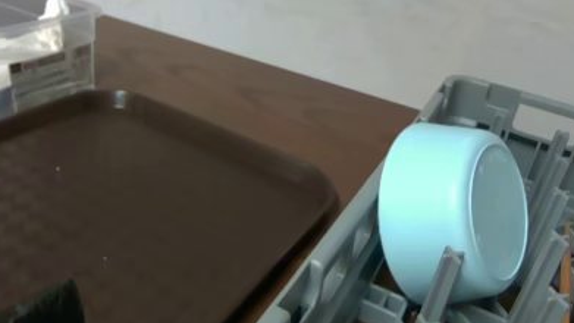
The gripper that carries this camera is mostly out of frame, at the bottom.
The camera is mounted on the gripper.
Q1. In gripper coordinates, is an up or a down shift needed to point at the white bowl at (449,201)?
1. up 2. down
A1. 2

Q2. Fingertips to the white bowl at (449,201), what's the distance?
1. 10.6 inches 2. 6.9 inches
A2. 2

